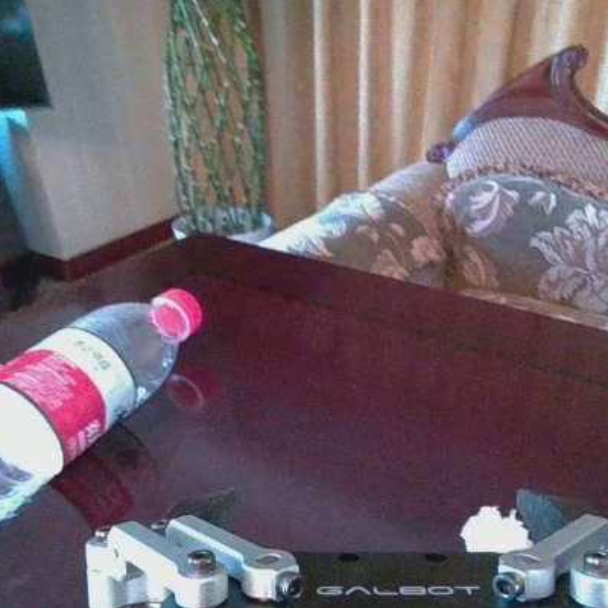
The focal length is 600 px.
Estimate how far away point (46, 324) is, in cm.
47.8
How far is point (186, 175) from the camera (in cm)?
193.5
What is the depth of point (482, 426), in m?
0.352
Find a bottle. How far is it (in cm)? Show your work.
Location: (28, 414)
Edge pixels: (6, 362), (69, 464)
Size in the image = √((69 - 6)² + (464 - 362)²) = 120 px
True size ≈ 6.2 cm
Distance from the camera = focal length × true size / size in the image = 600 × 6.2 / 120 = 31.0 cm
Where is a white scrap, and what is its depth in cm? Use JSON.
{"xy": [493, 526], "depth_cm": 27.9}
